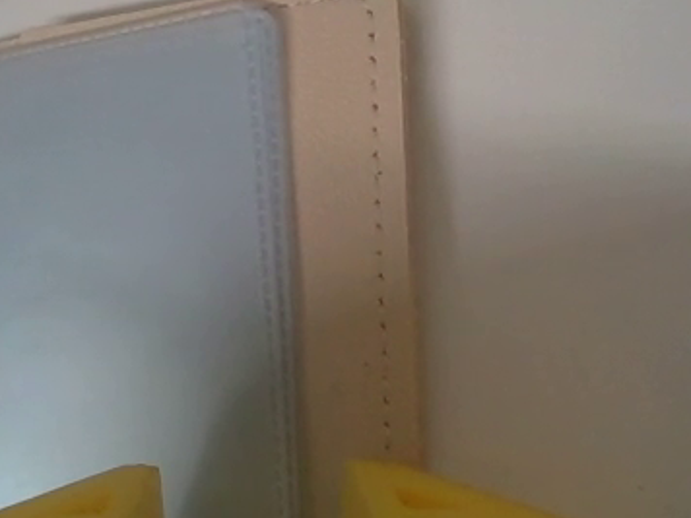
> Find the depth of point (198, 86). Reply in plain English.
Relative to the camera, point (198, 86) sits at a depth of 10.1 cm.
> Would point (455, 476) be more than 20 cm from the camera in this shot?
no
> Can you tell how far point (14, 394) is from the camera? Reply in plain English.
The camera sees point (14, 394) at a depth of 10.5 cm.
